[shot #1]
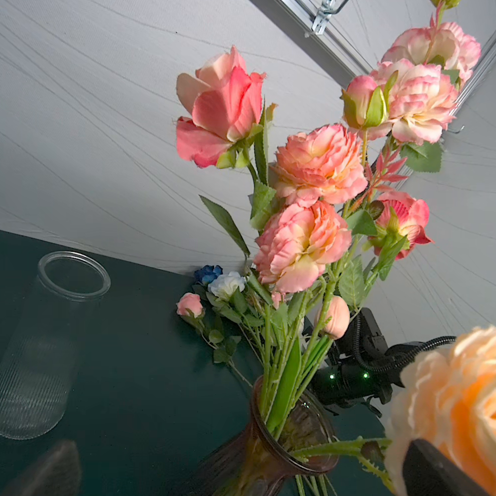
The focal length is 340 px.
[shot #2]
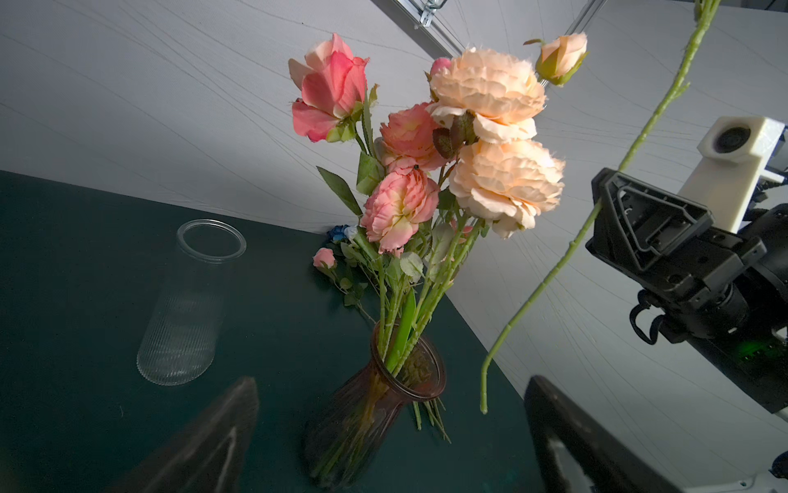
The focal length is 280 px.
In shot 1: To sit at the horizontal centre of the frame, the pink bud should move left.
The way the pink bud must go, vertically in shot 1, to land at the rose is up.
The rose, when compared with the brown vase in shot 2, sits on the right.
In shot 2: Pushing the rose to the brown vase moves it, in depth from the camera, farther
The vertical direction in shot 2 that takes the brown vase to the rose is up.
